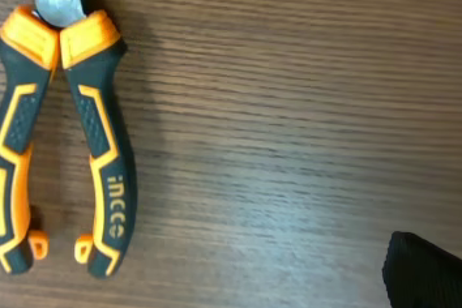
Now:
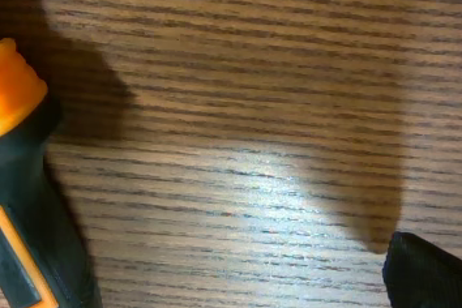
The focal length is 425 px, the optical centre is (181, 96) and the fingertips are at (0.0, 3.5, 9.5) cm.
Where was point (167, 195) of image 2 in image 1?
[179, 104]
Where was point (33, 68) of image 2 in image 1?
[114, 25]
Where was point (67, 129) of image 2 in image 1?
[126, 62]
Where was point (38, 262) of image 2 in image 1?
[111, 126]
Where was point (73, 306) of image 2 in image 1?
[125, 158]
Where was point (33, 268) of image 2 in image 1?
[108, 128]
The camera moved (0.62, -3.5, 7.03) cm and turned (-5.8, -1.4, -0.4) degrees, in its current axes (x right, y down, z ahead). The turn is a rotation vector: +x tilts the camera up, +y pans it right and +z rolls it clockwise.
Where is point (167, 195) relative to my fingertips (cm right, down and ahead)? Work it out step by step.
Same point in image 1: (179, 104)
Lens distortion: small
Corrected for the turn = (179, 104) rotated by (5.8, 1.4, 0.4) degrees = (189, 61)
Shift in y = 61 − 195 = -134 px
Pixels from centre = 61 − 96 = -35 px
Depth = (focal length × move down − pixels from centre × move ahead) ÷ shift = (425 × (-3.5) − (-35) × 7.03) ÷ (-134) = (-1487.5 − (-246.05)) ÷ (-134) = -1241.45 ÷ (-134) = 9.3 cm
Right of the camera = (x − centre x) × depth ÷ focal length = (167 − 181) × 9.3 ÷ 425 = -0.3 cm
Down from the camera = (y − centre y) × depth ÷ focal length = (195 − 96) × 9.3 ÷ 425 = 2.2 cm
From the fingertips = (right, down, depth) − fingertips = (-0.3, 2.2, 9.3) − (0.0, 3.5, 9.5) = (-0.3, -1.3, -0.2) cm
Between the fingers? maybe
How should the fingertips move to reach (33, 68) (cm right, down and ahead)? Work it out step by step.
Same point in image 1: (114, 25)
Lens distortion: small
Corrected for the turn = (114, 25) rotated by (5.8, 1.4, 0.4) degrees = (124, -20)
Shift in x = 124 − 33 = 91 px
Pixels from centre = 124 − 181 = -57 px
Depth = (focal length × move right − pixels from centre × move ahead) ÷ shift = (425 × 0.62 − (-57) × 7.03) ÷ 91 = (263.5 − (-400.71)) ÷ 91 = 664.21 ÷ 91 = 7.3 cm
Right of the camera = (x − centre x) × depth ÷ focal length = (33 − 181) × 7.3 ÷ 425 = -2.5 cm
Down from the camera = (y − centre y) × depth ÷ focal length = (68 − 96) × 7.3 ÷ 425 = -0.5 cm
From the fingertips = (right, down, depth) − fingertips = (-2.5, -0.5, 7.3) − (0.0, 3.5, 9.5) = (-2.5, -4.0, -2.2) cm
Between the fingers? no
